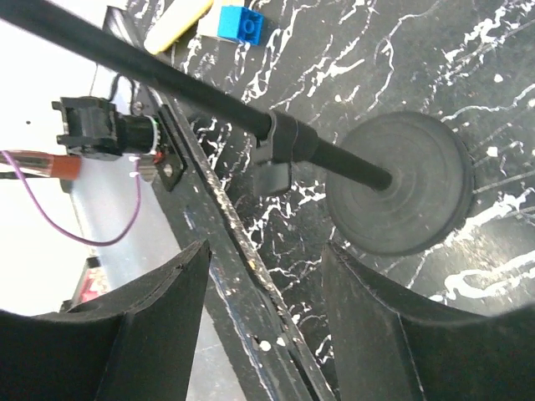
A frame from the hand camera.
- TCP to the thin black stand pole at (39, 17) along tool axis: 2.7 cm
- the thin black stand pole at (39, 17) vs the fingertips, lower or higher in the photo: higher
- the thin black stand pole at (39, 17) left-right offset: left: 6.9 cm
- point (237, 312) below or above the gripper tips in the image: below
